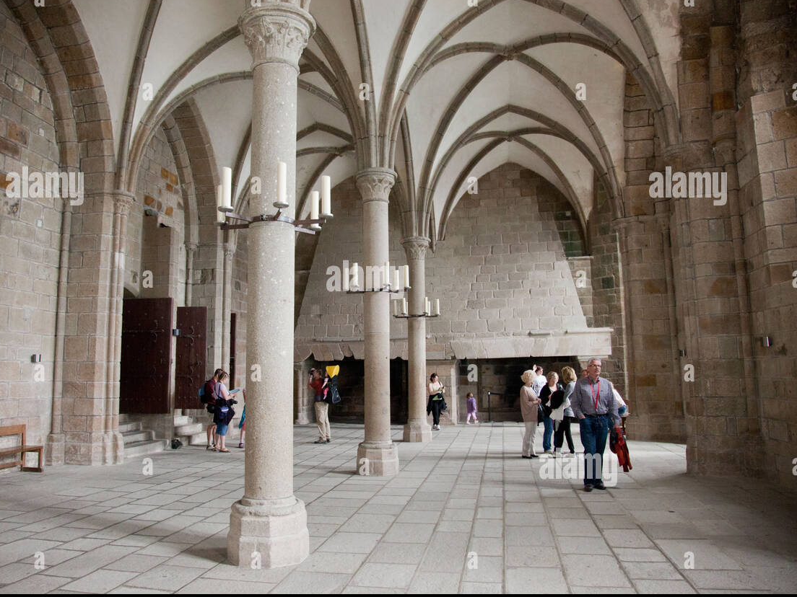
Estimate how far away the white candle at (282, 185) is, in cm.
383.6
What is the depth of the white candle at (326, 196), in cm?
421.1
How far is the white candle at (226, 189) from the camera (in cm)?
379.1
